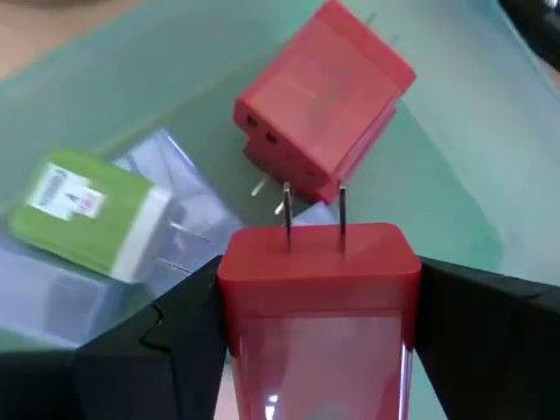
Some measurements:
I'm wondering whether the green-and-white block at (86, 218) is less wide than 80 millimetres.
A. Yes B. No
A.
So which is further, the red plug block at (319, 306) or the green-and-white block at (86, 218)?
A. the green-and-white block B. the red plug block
A.
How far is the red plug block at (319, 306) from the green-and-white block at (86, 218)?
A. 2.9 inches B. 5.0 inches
A.
